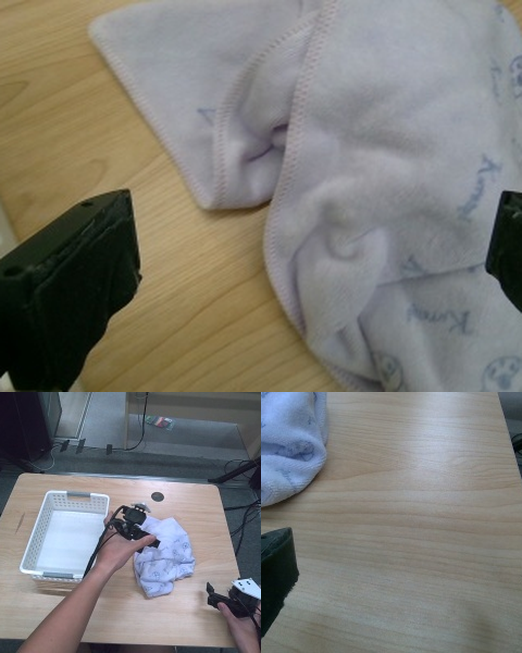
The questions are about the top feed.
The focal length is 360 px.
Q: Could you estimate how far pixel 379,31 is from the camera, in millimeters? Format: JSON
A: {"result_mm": 139}
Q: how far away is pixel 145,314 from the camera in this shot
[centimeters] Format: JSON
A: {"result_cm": 18.3}
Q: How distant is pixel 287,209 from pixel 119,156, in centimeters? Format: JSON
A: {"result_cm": 10.1}
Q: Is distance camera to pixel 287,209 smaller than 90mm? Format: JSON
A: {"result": false}
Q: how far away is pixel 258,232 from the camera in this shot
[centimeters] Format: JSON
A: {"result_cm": 19.5}
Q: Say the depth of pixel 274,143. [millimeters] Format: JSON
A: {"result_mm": 184}
